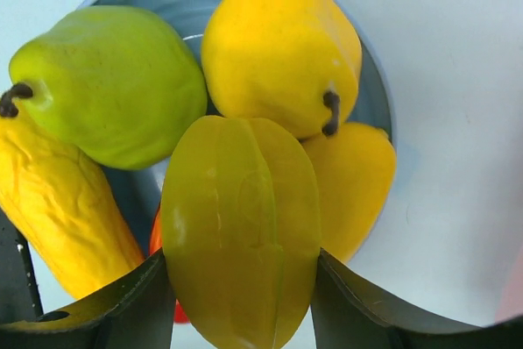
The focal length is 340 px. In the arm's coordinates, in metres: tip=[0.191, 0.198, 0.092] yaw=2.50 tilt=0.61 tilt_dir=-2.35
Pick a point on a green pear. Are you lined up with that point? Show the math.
Green pear: at (111, 83)
Spot straight below the gripper: (243, 251)
Gap right in the picture ≈ -0.048 m
Gap up in the picture ≈ 0.069 m
Picture right, in the arm's axes = (cos(yaw), sin(yaw)) = (cos(2.50), sin(2.50)) = (-0.801, 0.598)
Picture up, in the arm's axes = (-sin(yaw), cos(yaw)) = (-0.598, -0.801)
Move = gap right × picture right + gap up × picture up = -0.048 × (-0.801, 0.598) + 0.069 × (-0.598, -0.801) = (-0.003, -0.084) m
New position = tip + move = (0.191, 0.198) + (-0.003, -0.084) = (0.188, 0.114) m
Distance to move = √((-0.003)² + (-0.084)²) = 0.084 m
Lined up (within 0.02 m)? 0.084 ≥ 0.02, so no
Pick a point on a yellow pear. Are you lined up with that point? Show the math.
Yellow pear: at (278, 61)
Spot straight below the gripper: (243, 251)
Gap right in the picture ≈ 0.014 m
Gap up in the picture ≈ 0.077 m
Picture right, in the arm's axes = (cos(yaw), sin(yaw)) = (cos(2.50), sin(2.50)) = (-0.801, 0.598)
Picture up, in the arm's axes = (-sin(yaw), cos(yaw)) = (-0.598, -0.801)
Move = gap right × picture right + gap up × picture up = 0.014 × (-0.801, 0.598) + 0.077 × (-0.598, -0.801) = (-0.057, -0.053) m
New position = tip + move = (0.191, 0.198) + (-0.057, -0.053) = (0.134, 0.145) m
Distance to move = √((-0.057)² + (-0.053)²) = 0.078 m
Lined up (within 0.02 m)? 0.078 ≥ 0.02, so no
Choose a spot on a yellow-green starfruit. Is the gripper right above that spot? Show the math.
Yellow-green starfruit: at (243, 237)
Spot straight below the gripper: (243, 251)
Gap right in the picture ≈ -0.002 m
Gap up in the picture ≈ 0.020 m
Picture right, in the arm's axes = (cos(yaw), sin(yaw)) = (cos(2.50), sin(2.50)) = (-0.801, 0.598)
Picture up, in the arm's axes = (-sin(yaw), cos(yaw)) = (-0.598, -0.801)
Move = gap right × picture right + gap up × picture up = -0.002 × (-0.801, 0.598) + 0.020 × (-0.598, -0.801) = (-0.010, -0.017) m
New position = tip + move = (0.191, 0.198) + (-0.010, -0.017) = (0.181, 0.181) m
Distance to move = √((-0.010)² + (-0.017)²) = 0.01972 m
Lined up (within 0.02 m)? 0.01972 < 0.02, so yes
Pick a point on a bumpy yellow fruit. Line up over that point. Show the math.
Bumpy yellow fruit: at (45, 202)
Spot straight below the gripper: (243, 251)
Gap right in the picture ≈ -0.084 m
Gap up in the picture ≈ 0.022 m
Picture right, in the arm's axes = (cos(yaw), sin(yaw)) = (cos(2.50), sin(2.50)) = (-0.801, 0.598)
Picture up, in the arm's axes = (-sin(yaw), cos(yaw)) = (-0.598, -0.801)
Move = gap right × picture right + gap up × picture up = -0.084 × (-0.801, 0.598) + 0.022 × (-0.598, -0.801) = (0.054, -0.068) m
New position = tip + move = (0.191, 0.198) + (0.054, -0.068) = (0.245, 0.130) m
Distance to move = √(0.054² + (-0.068)²) = 0.087 m
Lined up before the move (within 0.02 m)? 0.087 ≥ 0.02, so no
